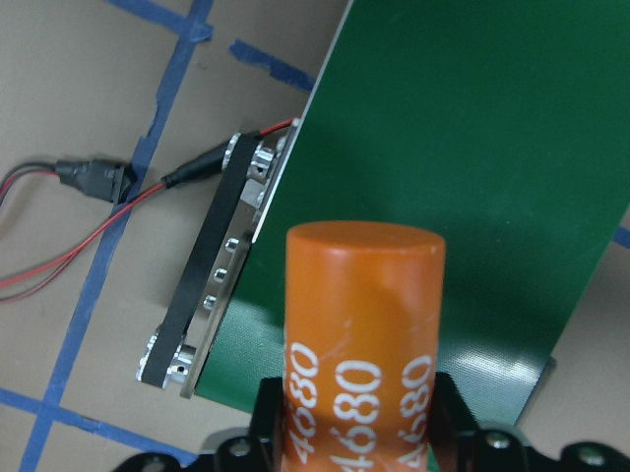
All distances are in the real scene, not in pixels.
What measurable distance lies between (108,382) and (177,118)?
16.7 centimetres

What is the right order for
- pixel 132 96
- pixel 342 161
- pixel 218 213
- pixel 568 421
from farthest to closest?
pixel 568 421 > pixel 132 96 > pixel 218 213 > pixel 342 161

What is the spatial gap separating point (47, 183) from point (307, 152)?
16.2cm

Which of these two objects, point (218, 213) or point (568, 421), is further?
point (568, 421)

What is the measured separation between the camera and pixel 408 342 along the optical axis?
122 mm

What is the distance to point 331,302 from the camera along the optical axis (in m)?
0.120

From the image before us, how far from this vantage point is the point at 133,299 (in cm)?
27.4

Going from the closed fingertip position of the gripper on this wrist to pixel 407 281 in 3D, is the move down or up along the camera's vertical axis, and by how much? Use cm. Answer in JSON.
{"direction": "up", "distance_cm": 4.6}

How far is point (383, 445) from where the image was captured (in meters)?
0.111

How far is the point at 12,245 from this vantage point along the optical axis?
26.3 centimetres

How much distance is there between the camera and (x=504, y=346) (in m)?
0.215

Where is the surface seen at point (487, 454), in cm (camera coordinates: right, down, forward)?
(3.8, 4.9, 10.3)

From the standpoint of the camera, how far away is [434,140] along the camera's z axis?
0.196 metres

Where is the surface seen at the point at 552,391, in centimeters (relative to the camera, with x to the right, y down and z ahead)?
(15.8, 10.4, 30.6)

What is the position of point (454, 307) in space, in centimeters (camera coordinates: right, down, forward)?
(6.3, 3.2, 21.0)

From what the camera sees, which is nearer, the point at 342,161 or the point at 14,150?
the point at 342,161

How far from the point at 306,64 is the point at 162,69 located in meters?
0.079

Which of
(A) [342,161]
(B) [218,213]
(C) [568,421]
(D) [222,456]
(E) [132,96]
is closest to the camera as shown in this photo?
(D) [222,456]

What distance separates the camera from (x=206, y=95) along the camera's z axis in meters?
0.255

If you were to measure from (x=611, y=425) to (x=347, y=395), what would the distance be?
28.6cm

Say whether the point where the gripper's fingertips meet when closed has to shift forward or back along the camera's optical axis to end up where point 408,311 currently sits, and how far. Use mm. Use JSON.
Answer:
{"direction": "back", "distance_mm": 40}

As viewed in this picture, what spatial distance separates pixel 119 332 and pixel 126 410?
5.2cm

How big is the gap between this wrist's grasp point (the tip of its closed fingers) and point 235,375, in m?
0.071

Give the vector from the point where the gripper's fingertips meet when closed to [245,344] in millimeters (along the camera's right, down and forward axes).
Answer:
(-45, -9, 48)

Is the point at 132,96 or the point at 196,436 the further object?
the point at 196,436

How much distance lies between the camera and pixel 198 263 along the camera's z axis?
213 mm

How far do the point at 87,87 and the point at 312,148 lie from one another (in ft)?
0.471
